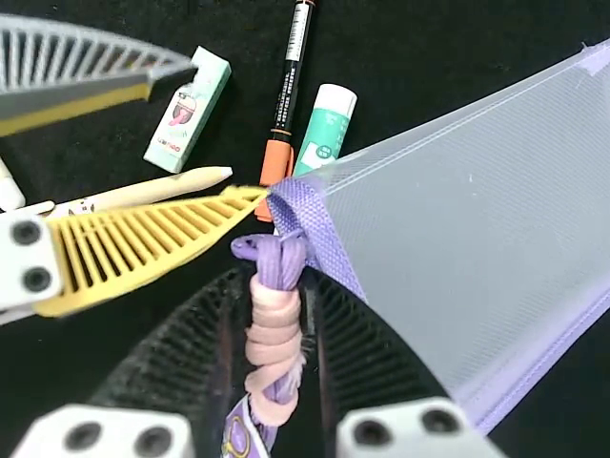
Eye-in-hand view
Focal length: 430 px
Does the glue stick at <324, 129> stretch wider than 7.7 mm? yes
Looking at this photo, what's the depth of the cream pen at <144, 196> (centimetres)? about 21.5 cm
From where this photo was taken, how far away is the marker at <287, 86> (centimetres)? about 22.0 cm
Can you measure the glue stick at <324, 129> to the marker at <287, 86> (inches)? about 1.2 in
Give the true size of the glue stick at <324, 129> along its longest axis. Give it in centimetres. about 4.2 cm
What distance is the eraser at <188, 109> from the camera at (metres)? about 0.211 m
